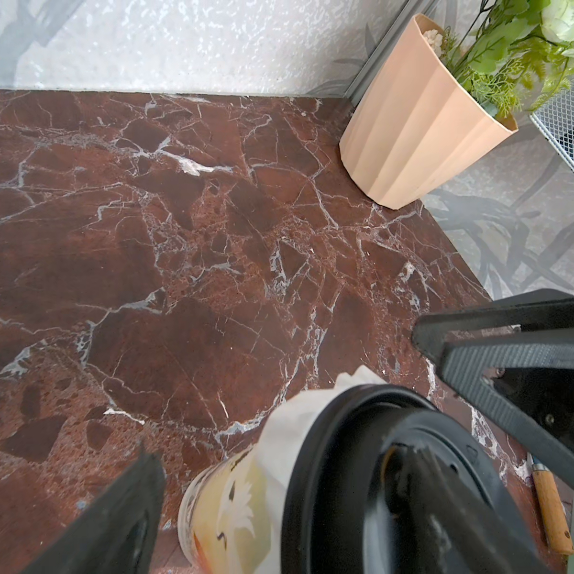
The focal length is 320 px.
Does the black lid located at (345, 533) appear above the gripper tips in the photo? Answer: no
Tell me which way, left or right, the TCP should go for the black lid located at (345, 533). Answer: right
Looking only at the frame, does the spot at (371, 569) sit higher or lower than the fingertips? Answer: lower
